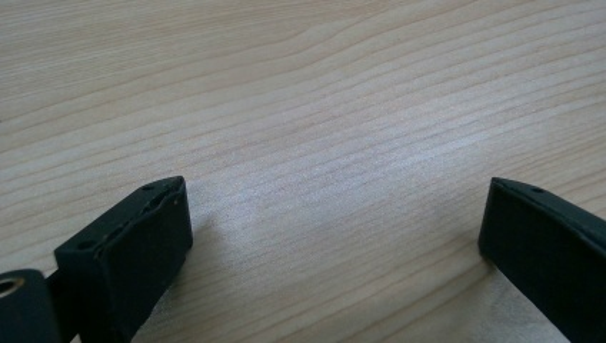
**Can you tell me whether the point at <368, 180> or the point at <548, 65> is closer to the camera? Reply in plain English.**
Between the point at <368, 180> and the point at <548, 65>, the one more in the foreground is the point at <368, 180>.

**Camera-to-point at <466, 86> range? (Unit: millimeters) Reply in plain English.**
The point at <466, 86> is at a depth of 125 mm.

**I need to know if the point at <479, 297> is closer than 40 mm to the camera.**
nope

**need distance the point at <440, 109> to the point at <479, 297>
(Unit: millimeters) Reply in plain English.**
Straight-line distance, the point at <440, 109> to the point at <479, 297>: 68 mm.

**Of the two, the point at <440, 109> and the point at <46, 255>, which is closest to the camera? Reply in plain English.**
Of the point at <440, 109> and the point at <46, 255>, the one in front from the camera's view is the point at <46, 255>.

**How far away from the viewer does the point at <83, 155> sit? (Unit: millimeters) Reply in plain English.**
Measured from the camera, the point at <83, 155> is 113 mm away.

